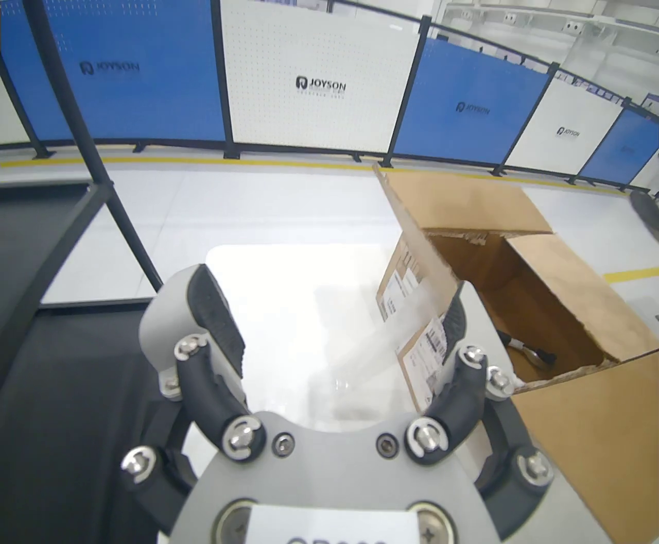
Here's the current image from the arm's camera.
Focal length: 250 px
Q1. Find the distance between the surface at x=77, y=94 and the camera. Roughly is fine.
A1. 159 cm

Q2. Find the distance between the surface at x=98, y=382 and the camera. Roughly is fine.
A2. 50 cm

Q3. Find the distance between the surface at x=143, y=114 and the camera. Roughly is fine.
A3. 181 cm

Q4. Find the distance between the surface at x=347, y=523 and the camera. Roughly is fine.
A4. 5 cm

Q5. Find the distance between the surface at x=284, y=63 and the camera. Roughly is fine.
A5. 179 cm

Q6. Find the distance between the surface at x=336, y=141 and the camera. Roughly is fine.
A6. 232 cm

